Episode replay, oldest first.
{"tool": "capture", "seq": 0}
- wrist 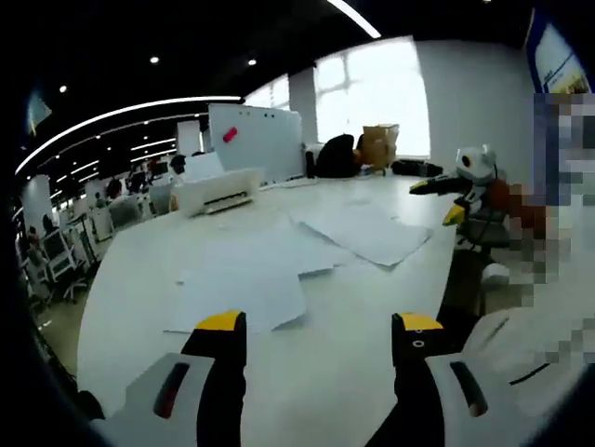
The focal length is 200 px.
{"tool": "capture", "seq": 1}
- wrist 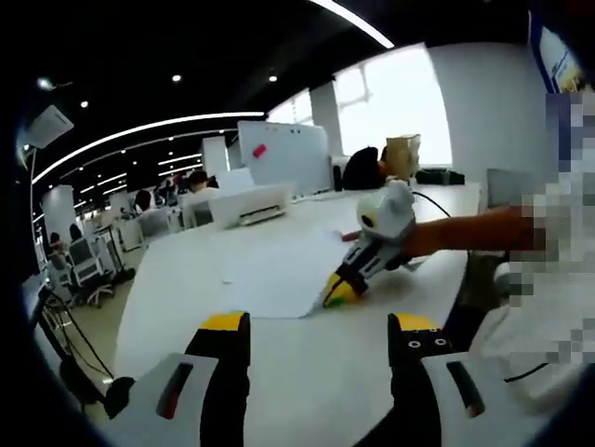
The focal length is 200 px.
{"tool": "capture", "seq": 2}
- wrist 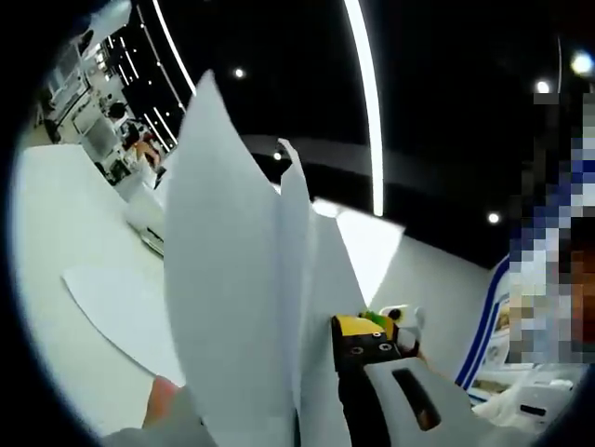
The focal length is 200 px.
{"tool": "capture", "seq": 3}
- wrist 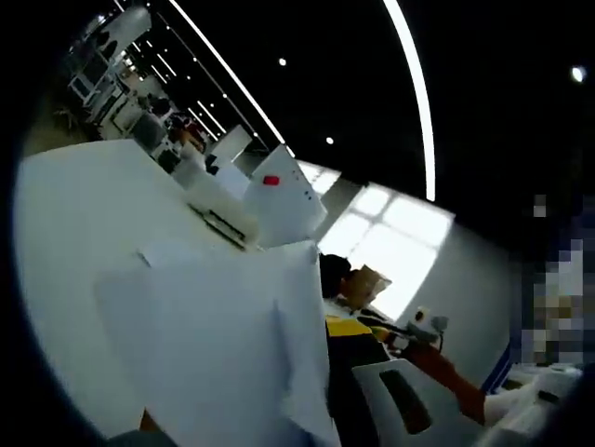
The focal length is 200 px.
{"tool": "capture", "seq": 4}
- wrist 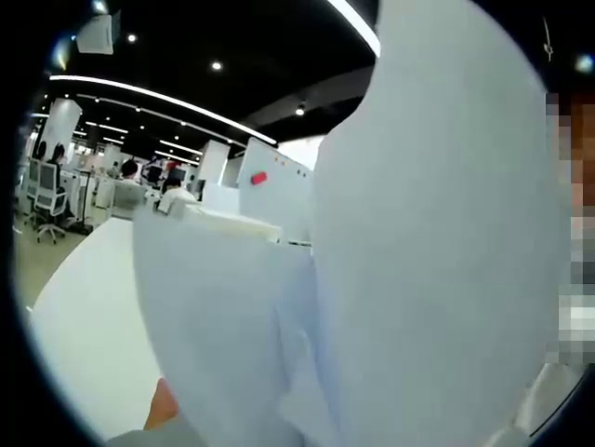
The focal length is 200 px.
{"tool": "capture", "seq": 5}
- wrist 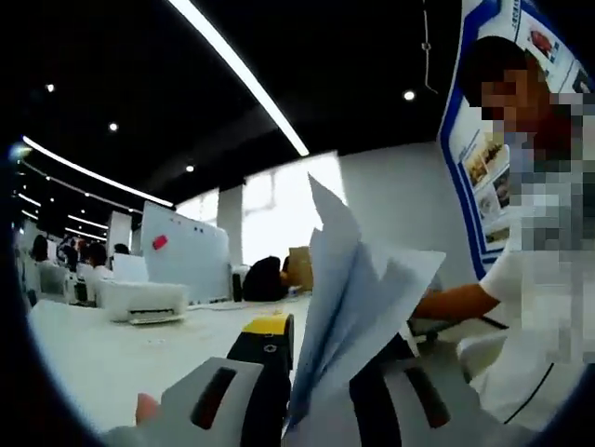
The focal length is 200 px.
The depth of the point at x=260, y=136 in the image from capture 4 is 447.6 centimeters.
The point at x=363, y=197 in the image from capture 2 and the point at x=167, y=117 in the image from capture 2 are 646.1 centimeters apart.
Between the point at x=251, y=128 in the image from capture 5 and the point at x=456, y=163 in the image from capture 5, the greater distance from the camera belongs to the point at x=251, y=128 in the image from capture 5.
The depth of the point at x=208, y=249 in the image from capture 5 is 137.4 centimeters.
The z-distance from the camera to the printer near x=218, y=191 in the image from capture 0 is 81.3 centimeters.
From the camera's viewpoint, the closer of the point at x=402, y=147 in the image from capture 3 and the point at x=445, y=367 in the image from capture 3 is the point at x=445, y=367 in the image from capture 3.
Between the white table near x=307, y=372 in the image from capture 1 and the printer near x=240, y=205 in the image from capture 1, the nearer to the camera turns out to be the white table.
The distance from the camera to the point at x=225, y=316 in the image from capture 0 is 9.3 centimeters.
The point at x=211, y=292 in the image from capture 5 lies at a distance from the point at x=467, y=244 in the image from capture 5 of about 287.2 centimeters.
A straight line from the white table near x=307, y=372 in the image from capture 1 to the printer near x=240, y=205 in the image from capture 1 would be 82.3 centimeters long.
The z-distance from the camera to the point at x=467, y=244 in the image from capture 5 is 197.8 centimeters.
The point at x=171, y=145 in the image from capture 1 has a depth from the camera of 456.4 centimeters.
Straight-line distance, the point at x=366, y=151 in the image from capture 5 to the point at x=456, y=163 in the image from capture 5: 136.6 centimeters.
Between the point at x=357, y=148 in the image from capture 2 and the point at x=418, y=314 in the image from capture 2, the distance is 241.5 centimeters.
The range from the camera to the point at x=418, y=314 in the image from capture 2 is 26.2 centimeters.
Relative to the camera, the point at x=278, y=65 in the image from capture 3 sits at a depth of 238.0 centimeters.
